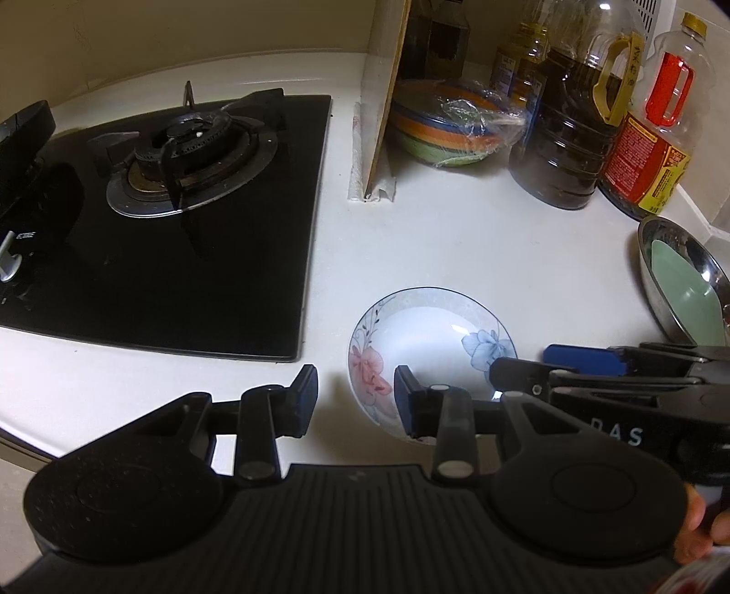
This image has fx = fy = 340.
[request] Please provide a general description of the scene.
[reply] The photograph shows a kitchen worktop with a gas burner on the left and a floral-patterned dish near the centre. Bottles of dark liquid and a stack of colourful bowls partly covered in clear plastic stand towards the back, beside an upright panel. Black gripper parts occupy the foreground, and part of a person's hand is visible at the lower right.
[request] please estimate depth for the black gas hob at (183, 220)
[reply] around 28.0 centimeters
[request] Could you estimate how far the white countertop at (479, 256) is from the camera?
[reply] around 27.1 centimeters
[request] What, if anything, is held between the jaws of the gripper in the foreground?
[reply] Nothing appears to be held.
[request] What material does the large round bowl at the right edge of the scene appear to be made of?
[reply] It appears to be made of shiny metal, possibly stainless steel.
